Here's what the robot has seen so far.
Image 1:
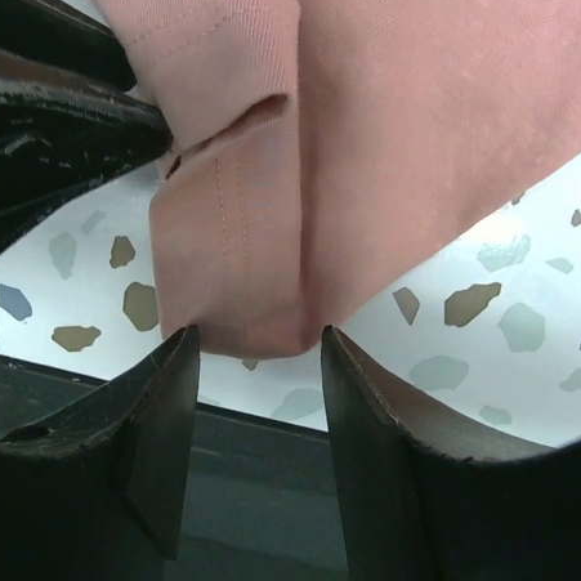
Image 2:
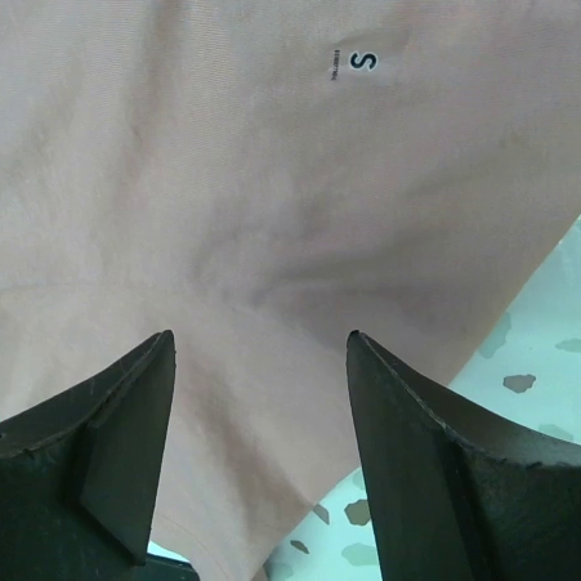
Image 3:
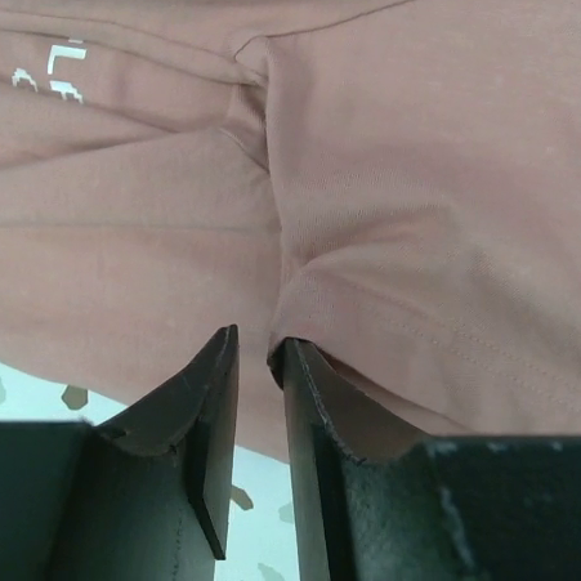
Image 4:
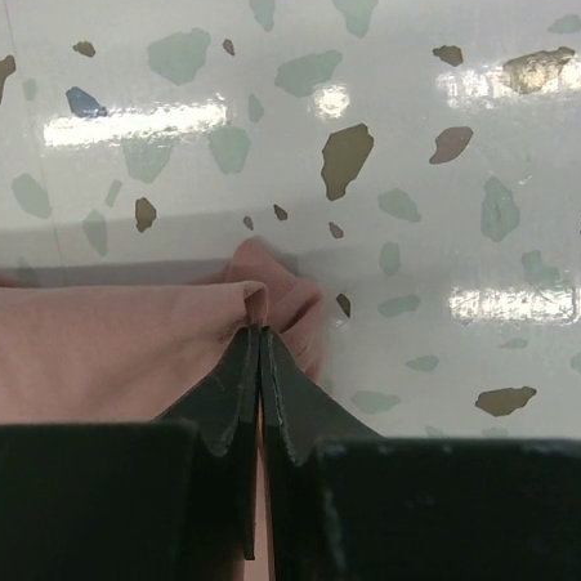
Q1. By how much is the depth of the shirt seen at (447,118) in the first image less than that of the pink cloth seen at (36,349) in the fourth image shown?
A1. 0.9 inches

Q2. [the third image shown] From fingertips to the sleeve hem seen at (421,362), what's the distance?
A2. 2.3 inches

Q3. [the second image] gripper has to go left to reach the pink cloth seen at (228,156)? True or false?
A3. true

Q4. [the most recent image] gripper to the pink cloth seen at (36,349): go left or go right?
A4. left

